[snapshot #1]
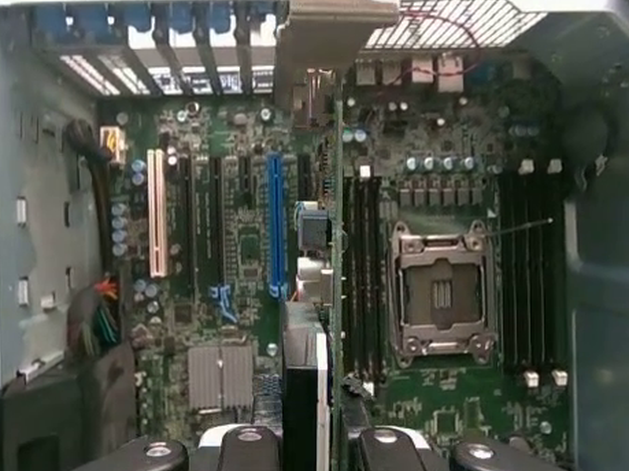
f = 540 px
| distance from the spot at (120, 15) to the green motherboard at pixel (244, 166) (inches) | 5.4 |
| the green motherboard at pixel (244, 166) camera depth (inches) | 14.5 |
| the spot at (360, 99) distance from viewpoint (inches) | 15.0 |
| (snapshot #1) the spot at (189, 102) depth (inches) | 14.7 |
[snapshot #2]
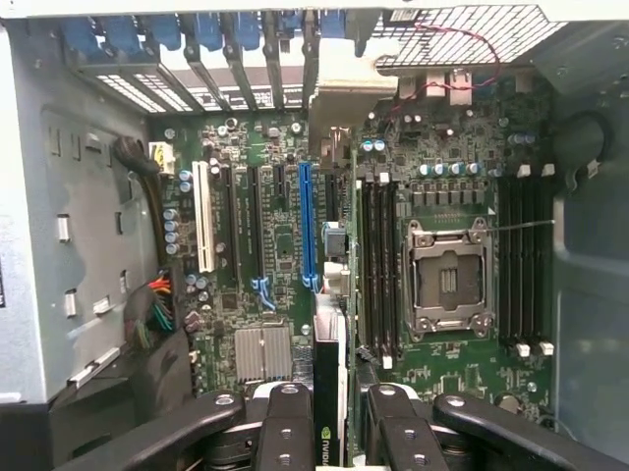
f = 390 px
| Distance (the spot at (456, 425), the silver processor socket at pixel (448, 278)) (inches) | 9.6 |
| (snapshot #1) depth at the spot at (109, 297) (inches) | 13.4 |
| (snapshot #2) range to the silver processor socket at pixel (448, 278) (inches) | 12.7 |
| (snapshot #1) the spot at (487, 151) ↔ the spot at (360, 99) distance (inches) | 3.9 |
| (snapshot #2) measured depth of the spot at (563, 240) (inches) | 12.5 |
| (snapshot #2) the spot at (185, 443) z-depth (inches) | 3.3 |
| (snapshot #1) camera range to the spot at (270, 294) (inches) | 14.9 |
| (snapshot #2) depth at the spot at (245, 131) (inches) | 12.2 |
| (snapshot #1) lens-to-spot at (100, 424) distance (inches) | 11.0 |
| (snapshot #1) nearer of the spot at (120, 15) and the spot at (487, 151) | spot at (120, 15) |
